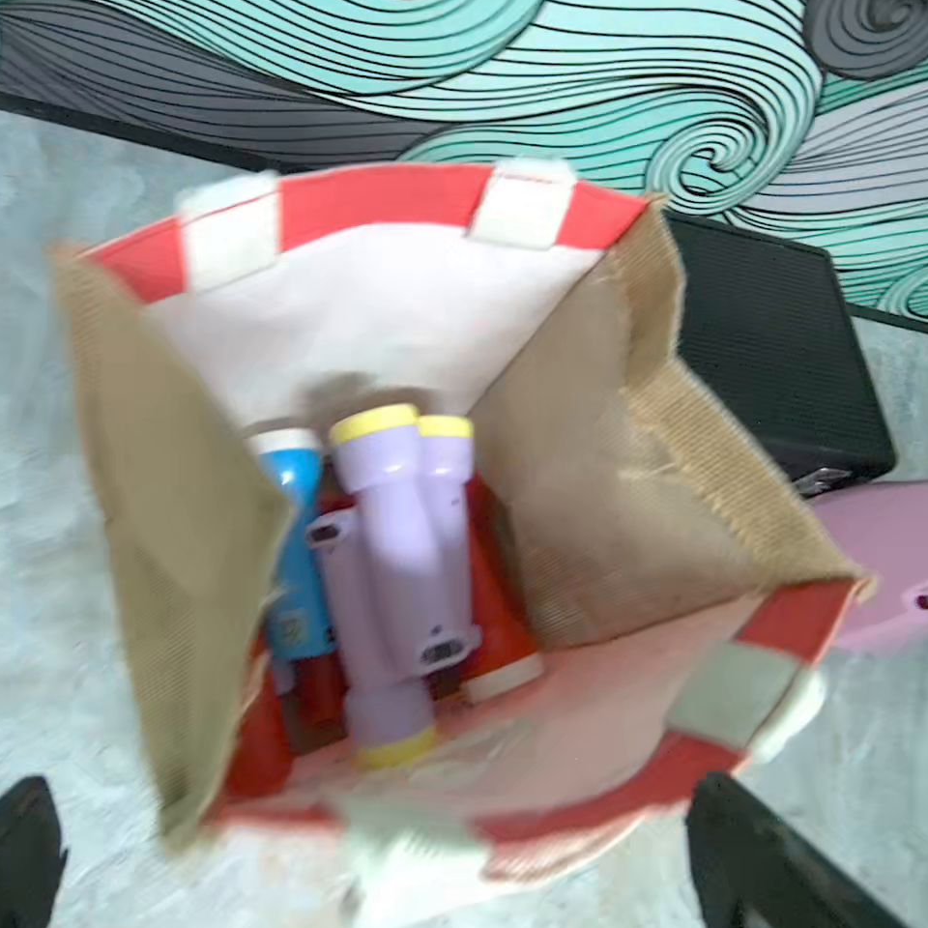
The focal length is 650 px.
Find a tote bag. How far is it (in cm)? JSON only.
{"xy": [607, 458], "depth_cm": 28.3}
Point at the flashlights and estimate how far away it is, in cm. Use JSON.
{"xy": [387, 560], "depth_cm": 33.1}
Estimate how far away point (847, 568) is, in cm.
23.1
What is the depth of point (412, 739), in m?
0.31
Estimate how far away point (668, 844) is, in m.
0.41
